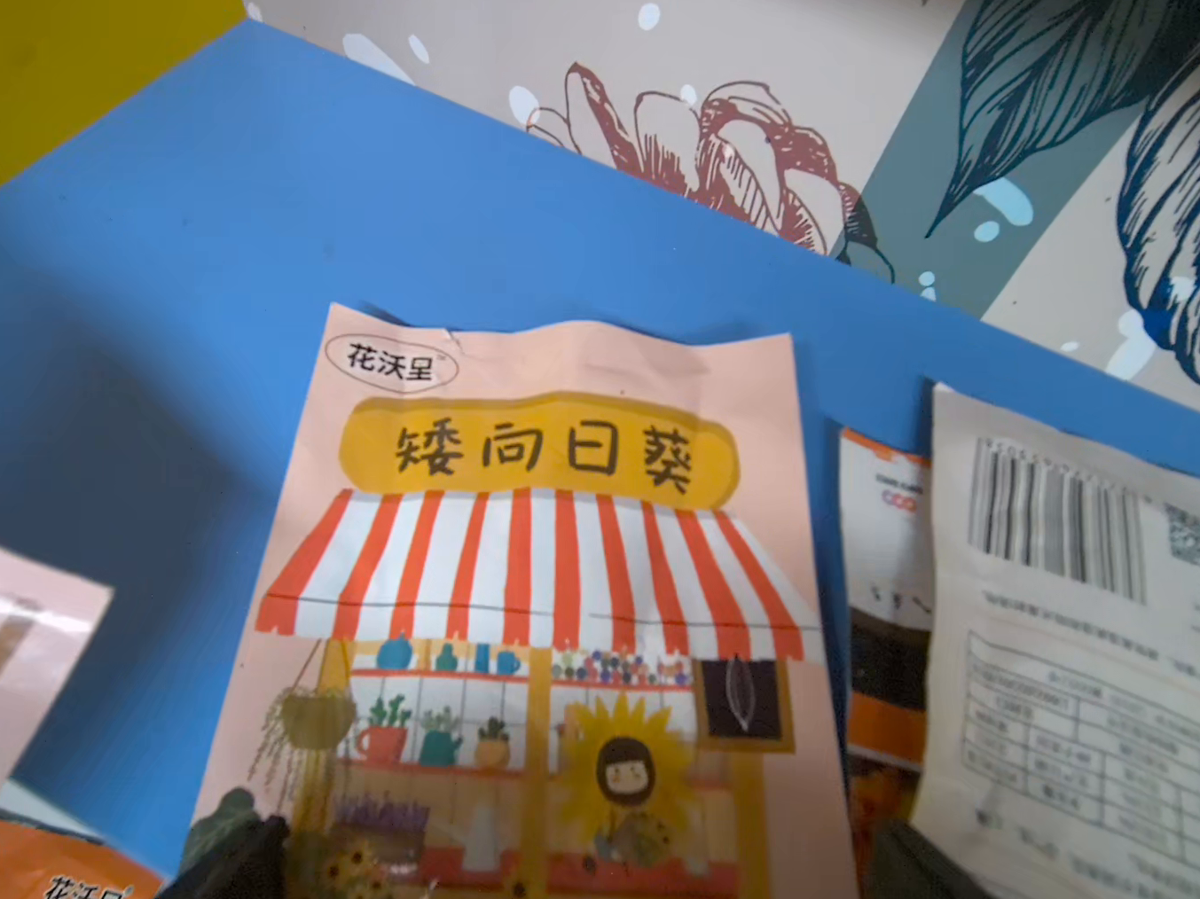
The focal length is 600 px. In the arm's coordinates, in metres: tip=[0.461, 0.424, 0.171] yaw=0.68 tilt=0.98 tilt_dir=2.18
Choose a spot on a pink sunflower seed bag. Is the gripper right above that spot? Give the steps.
Pink sunflower seed bag: pixel (542, 607)
Spot straight below the gripper: (568, 848)
Error right in the picture ≈ -0.005 m
Error up in the picture ≈ 0.038 m
Picture right, in the arm's axes = (cos(yaw), sin(yaw)) = (cos(0.68), sin(0.68)) = (0.778, 0.629)
Picture up, in the arm's axes = (-sin(yaw), cos(yaw)) = (-0.629, 0.778)
Move = error right × picture right + error up × picture up = -0.005 × (0.778, 0.629) + 0.038 × (-0.629, 0.778) = (-0.028, 0.026) m
New position = tip + move = (0.461, 0.424) + (-0.028, 0.026) = (0.433, 0.450) m
Length of the move = √((-0.028)² + 0.026²) = 0.038 m
Lined up (within 0.02 m)? 0.038 ≥ 0.02, so no
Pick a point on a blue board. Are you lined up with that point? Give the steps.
Blue board: pixel (127, 257)
Spot straight below the gripper: (568, 848)
Error right in the picture ≈ -0.114 m
Error up in the picture ≈ 0.123 m
Picture right, in the arm's axes = (cos(yaw), sin(yaw)) = (cos(0.68), sin(0.68)) = (0.778, 0.629)
Picture up, in the arm's axes = (-sin(yaw), cos(yaw)) = (-0.629, 0.778)
Move = error right × picture right + error up × picture up = -0.114 × (0.778, 0.629) + 0.123 × (-0.629, 0.778) = (-0.166, 0.024) m
New position = tip + move = (0.461, 0.424) + (-0.166, 0.024) = (0.295, 0.448) m
Length of the move = √((-0.166)² + 0.024²) = 0.168 m
Lined up (within 0.02 m)? 0.168 ≥ 0.02, so no
